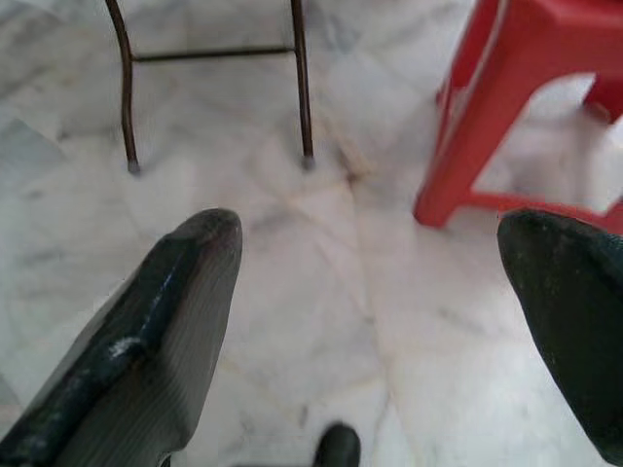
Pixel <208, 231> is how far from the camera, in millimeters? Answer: About 78 millimeters.
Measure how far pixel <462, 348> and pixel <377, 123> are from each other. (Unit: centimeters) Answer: Looks like 50.7 centimeters.
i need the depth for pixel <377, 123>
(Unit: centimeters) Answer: Close to 89.3 centimeters.
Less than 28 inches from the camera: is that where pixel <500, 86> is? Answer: yes
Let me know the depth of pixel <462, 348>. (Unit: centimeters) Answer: That's 70.3 centimeters.
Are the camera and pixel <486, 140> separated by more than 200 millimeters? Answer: yes
